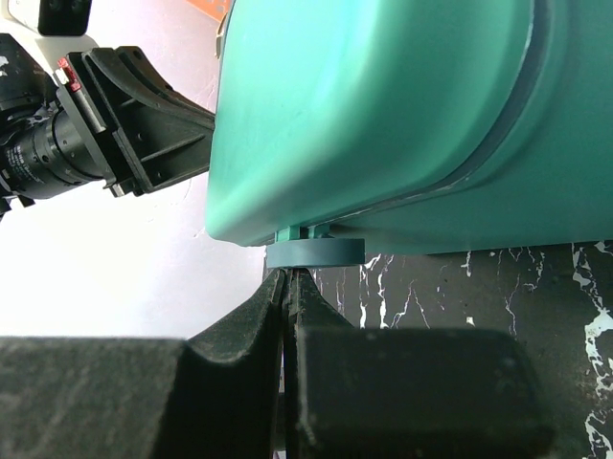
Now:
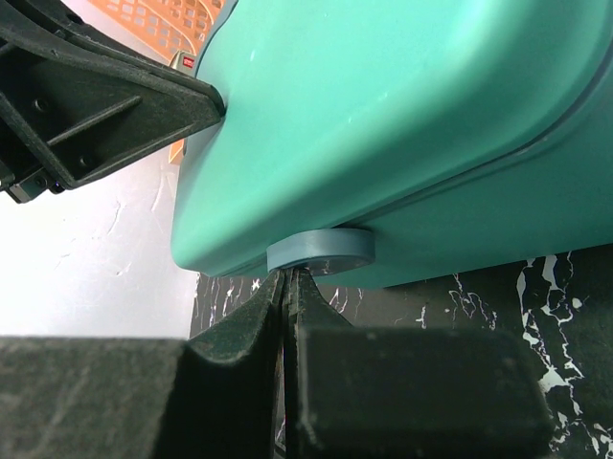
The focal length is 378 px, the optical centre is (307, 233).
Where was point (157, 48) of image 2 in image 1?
[215, 15]
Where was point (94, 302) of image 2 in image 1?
[176, 262]
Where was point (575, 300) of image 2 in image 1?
out of view
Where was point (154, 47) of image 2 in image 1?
[212, 15]
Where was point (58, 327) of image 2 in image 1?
[149, 283]
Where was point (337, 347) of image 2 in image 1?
on the gripper
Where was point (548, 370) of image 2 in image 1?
on the gripper
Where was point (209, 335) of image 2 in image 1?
on the gripper
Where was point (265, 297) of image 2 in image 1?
on the gripper
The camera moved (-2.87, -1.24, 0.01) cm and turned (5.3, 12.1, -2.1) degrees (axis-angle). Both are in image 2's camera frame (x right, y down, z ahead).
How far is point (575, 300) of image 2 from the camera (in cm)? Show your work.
Same point in image 1: out of view, so can't triangulate
Depth ≈ 17.6 cm
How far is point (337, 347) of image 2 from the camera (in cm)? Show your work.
Same point in image 1: it moves with the camera, so can't triangulate
Depth ≈ 3.6 cm
